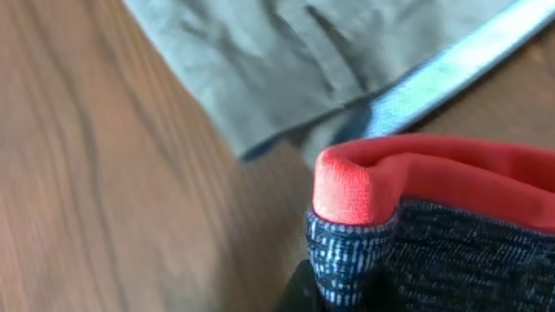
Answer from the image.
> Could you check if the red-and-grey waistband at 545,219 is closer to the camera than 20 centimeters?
Yes
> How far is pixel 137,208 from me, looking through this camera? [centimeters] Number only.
30.8
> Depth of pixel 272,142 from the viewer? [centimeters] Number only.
20.2
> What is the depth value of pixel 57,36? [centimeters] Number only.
39.1
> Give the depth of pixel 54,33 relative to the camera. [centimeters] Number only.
39.3
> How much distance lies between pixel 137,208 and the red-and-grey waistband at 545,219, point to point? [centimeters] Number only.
25.0
